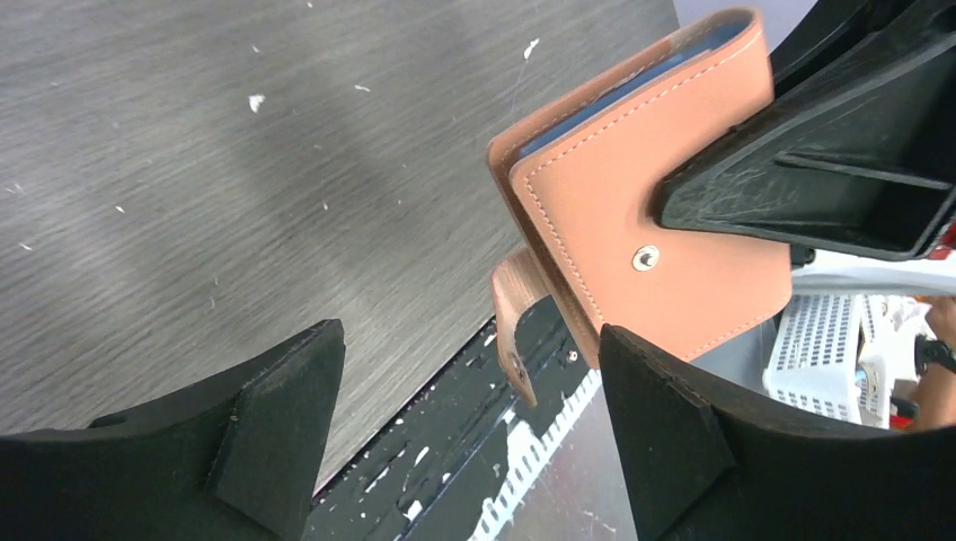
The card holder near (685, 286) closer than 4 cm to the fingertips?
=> No.
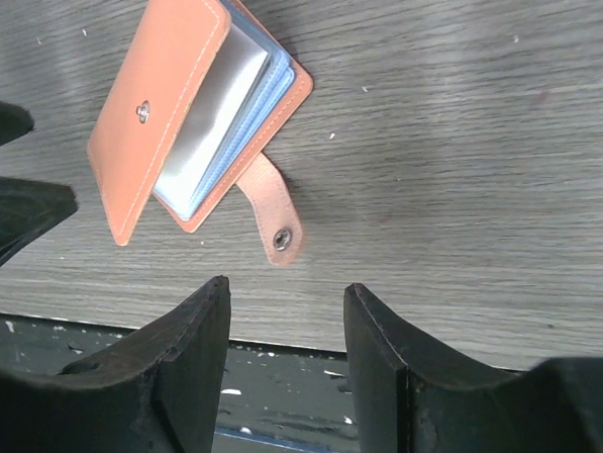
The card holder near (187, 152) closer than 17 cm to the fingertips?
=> Yes.
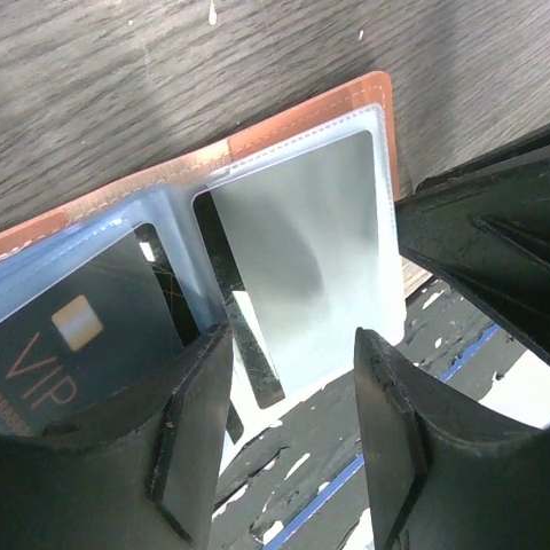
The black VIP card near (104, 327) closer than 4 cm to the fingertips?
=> No.
